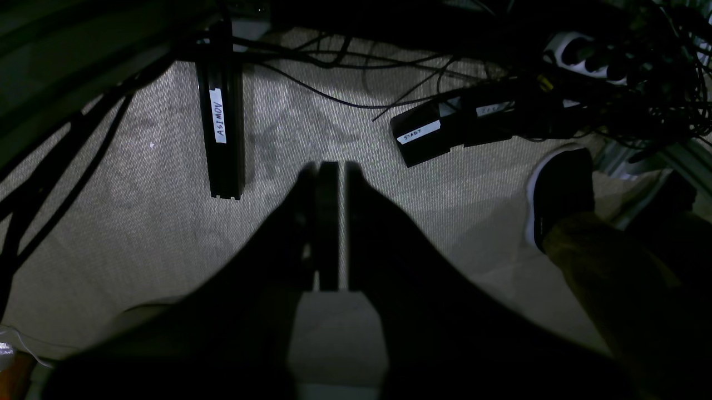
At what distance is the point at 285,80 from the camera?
551mm

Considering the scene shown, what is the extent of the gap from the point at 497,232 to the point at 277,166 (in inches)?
23.46

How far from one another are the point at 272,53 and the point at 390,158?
306 millimetres

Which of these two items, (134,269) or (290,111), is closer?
(290,111)

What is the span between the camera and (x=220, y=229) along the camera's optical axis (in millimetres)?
764

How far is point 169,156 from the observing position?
636mm

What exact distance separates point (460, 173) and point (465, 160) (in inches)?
1.33

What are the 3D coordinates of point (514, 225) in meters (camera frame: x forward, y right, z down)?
(0.811, 0.428, 0.066)

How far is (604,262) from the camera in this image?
1.941ft

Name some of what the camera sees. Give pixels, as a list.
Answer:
- power strip [584,55]

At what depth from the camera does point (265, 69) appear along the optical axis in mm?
536

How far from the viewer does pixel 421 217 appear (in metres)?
0.774

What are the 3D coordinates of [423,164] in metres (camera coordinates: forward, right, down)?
(0.675, 0.153, -0.081)

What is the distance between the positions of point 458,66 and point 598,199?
486mm

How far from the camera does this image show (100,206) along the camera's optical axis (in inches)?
27.61

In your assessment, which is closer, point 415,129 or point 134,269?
point 415,129

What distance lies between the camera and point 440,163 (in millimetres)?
678
